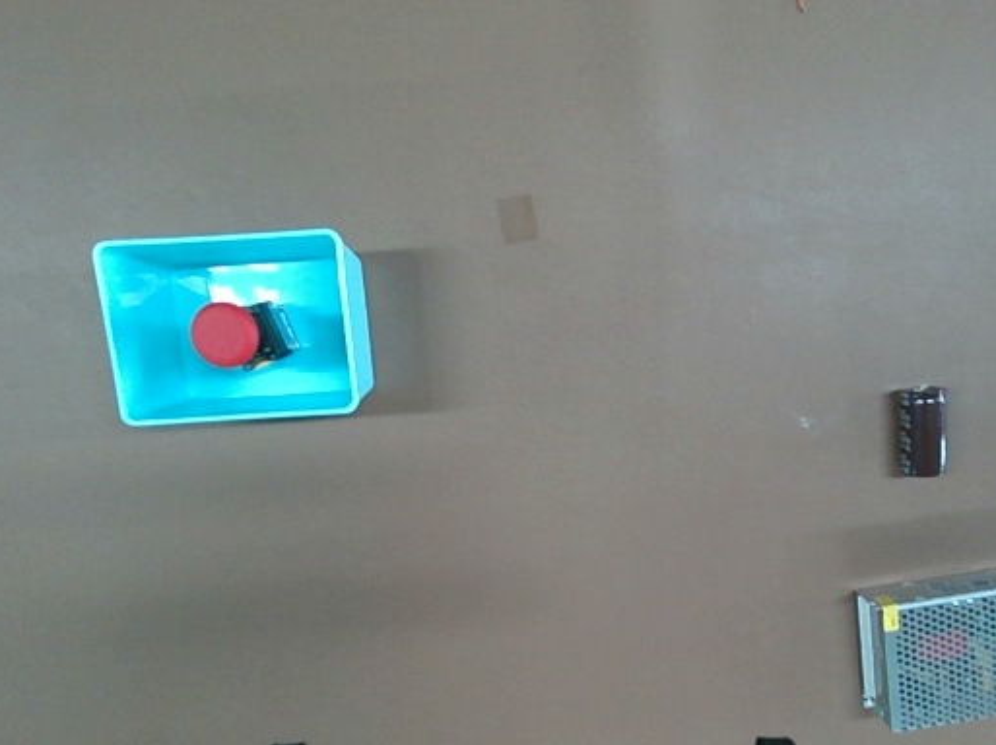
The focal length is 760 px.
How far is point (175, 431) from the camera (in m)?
0.523
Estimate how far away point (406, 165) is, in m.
0.493
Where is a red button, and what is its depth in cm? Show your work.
Pixel: (222, 328)
Edge pixels: (191, 335), (259, 335)
Span in pixels = 259 - 191 = 68 px
Physical span: about 3.9 cm
Depth = focal length * physical span / span in pixels = 760 * 3.9 / 68 = 43.6 cm
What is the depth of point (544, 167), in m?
0.496
